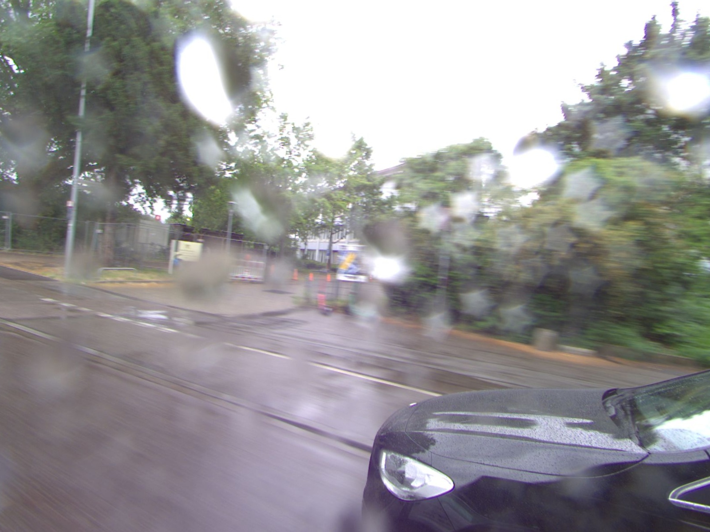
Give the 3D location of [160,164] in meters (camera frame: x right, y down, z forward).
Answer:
(-6.84, -3.42, 15.10)

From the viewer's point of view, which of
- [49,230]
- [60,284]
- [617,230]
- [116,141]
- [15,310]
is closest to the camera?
[15,310]

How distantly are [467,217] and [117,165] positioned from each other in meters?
12.2

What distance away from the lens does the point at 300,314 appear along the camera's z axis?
12.2m

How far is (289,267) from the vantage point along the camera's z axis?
35926mm

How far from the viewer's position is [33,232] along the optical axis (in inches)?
934

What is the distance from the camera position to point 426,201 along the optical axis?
12833 millimetres

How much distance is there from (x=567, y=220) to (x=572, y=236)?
452mm

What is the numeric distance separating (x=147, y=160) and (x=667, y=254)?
15379 mm

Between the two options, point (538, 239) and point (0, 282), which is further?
point (0, 282)

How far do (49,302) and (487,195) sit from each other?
37.7 feet

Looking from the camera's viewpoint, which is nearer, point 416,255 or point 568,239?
point 568,239

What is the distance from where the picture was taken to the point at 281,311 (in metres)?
12.6

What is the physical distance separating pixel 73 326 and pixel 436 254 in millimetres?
8341

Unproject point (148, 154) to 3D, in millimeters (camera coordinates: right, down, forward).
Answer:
(-7061, -3678, 14689)

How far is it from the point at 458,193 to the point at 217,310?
24.9ft

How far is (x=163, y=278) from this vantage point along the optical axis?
57.6ft

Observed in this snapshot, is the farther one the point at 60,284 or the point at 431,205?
the point at 60,284

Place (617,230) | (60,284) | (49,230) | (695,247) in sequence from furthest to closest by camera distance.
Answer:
(49,230) → (60,284) → (695,247) → (617,230)

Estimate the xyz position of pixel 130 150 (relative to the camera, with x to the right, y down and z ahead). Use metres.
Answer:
(-9.17, -4.54, 17.49)

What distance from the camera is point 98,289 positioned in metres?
13.5

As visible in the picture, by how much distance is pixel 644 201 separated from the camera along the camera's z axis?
416 inches

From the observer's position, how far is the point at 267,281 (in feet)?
81.0
